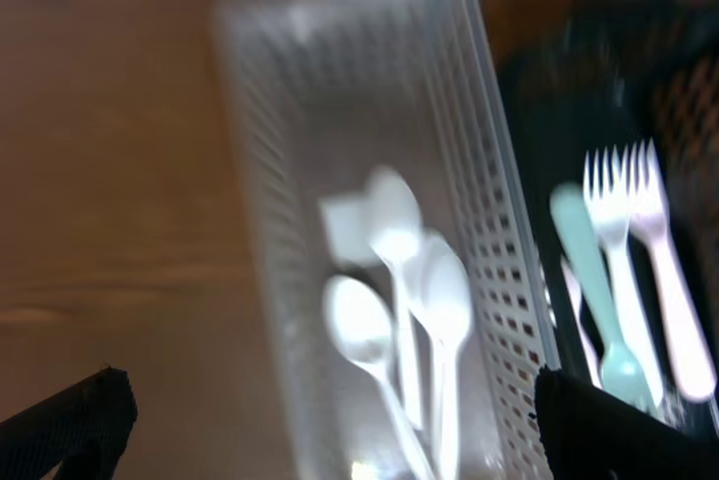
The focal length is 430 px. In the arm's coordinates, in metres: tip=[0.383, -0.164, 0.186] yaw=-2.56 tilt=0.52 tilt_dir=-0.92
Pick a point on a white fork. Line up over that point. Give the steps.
White fork: pixel (694, 375)
Going straight down, the gripper lands at: (339, 310)
Error right in the picture ≈ 0.219 m
Error up in the picture ≈ -0.037 m
Picture right, in the arm's axes = (cos(yaw), sin(yaw)) = (cos(-2.56), sin(-2.56)) = (-0.836, -0.549)
Picture up, in the arm's axes = (-sin(yaw), cos(yaw)) = (0.549, -0.836)
Move = error right × picture right + error up × picture up = 0.219 × (-0.836, -0.549) + (-0.037) × (0.549, -0.836) = (-0.203, -0.089) m
New position = tip + move = (0.383, -0.164) + (-0.203, -0.089) = (0.180, -0.253) m
Distance to move = √((-0.203)² + (-0.089)²) = 0.222 m
Lined up to begin with (within 0.02 m)? 0.222 ≥ 0.02, so no
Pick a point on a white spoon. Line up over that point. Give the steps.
White spoon: pixel (437, 278)
Going straight down, the gripper lands at: (339, 310)
Error right in the picture ≈ 0.064 m
Error up in the picture ≈ 0.021 m
Picture right, in the arm's axes = (cos(yaw), sin(yaw)) = (cos(-2.56), sin(-2.56)) = (-0.836, -0.549)
Picture up, in the arm's axes = (-sin(yaw), cos(yaw)) = (0.549, -0.836)
Move = error right × picture right + error up × picture up = 0.064 × (-0.836, -0.549) + 0.021 × (0.549, -0.836) = (-0.042, -0.053) m
New position = tip + move = (0.383, -0.164) + (-0.042, -0.053) = (0.341, -0.217) m
Distance to move = √((-0.042)² + (-0.053)²) = 0.068 m
Lined up to begin with (within 0.02 m)? 0.068 ≥ 0.02, so no
